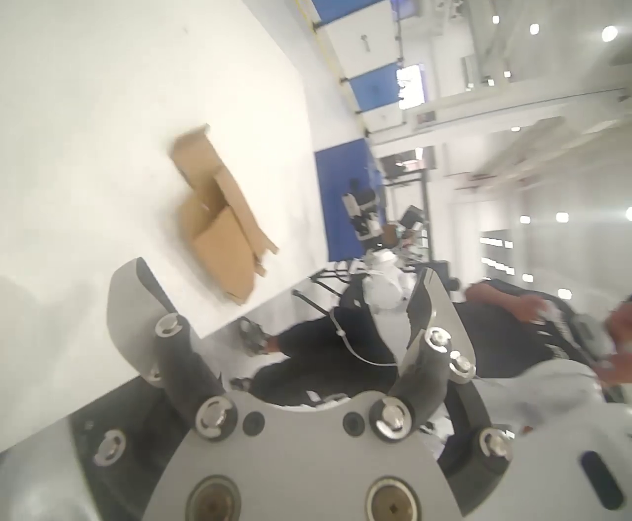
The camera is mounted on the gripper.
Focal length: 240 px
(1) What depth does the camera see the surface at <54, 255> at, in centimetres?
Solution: 16.8
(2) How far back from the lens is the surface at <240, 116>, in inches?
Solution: 16.2
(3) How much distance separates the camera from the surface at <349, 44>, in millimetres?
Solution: 3409
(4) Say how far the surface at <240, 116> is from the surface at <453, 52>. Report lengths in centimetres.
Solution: 726.7
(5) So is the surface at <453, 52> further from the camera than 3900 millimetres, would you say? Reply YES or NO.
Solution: YES
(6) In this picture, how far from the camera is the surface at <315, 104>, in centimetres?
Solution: 295.1
